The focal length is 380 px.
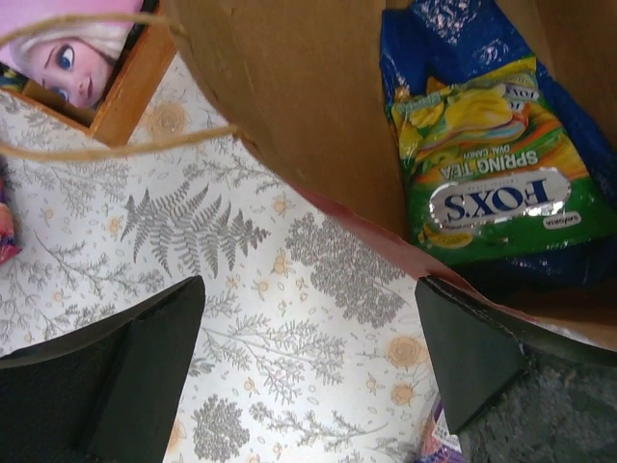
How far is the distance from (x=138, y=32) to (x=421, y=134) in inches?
10.94

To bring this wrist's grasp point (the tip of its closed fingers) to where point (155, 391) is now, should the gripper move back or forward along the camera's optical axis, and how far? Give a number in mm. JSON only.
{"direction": "back", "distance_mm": 47}

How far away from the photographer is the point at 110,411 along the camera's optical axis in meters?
0.080

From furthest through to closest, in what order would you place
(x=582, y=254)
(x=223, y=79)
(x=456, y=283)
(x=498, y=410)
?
(x=582, y=254) → (x=223, y=79) → (x=456, y=283) → (x=498, y=410)

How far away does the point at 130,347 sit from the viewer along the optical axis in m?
0.089

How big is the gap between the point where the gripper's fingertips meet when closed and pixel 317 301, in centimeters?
21.9

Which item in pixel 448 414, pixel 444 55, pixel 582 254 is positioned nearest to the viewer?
pixel 448 414

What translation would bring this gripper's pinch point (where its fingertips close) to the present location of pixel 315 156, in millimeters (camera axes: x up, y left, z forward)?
(70, -3, 97)

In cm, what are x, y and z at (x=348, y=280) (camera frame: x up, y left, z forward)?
(-4.2, -3.5, 36.1)

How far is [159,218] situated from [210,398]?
188mm

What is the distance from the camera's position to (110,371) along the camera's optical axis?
0.264 ft

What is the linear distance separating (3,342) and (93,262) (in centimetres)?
13.1

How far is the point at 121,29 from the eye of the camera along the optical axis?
328 mm

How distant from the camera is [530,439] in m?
0.073

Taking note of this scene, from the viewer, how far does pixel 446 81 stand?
1.146ft

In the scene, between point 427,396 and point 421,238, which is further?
point 427,396

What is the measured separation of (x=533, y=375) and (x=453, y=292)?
0.166ft

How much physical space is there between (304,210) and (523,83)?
0.217 m

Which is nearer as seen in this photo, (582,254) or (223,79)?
(223,79)

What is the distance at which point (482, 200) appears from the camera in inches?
11.31

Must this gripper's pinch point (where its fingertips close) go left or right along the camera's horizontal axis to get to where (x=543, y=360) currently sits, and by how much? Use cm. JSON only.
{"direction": "right", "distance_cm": 4.3}

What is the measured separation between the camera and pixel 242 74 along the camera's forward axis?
7.87 inches

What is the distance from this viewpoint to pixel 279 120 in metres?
0.222

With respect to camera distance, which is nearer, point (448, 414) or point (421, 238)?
point (448, 414)

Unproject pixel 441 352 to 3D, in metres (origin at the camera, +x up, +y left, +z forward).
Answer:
(-0.037, -0.041, 0.120)

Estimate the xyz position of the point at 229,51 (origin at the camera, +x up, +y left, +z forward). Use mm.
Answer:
(96, 43, 196)

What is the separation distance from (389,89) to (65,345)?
0.326 metres
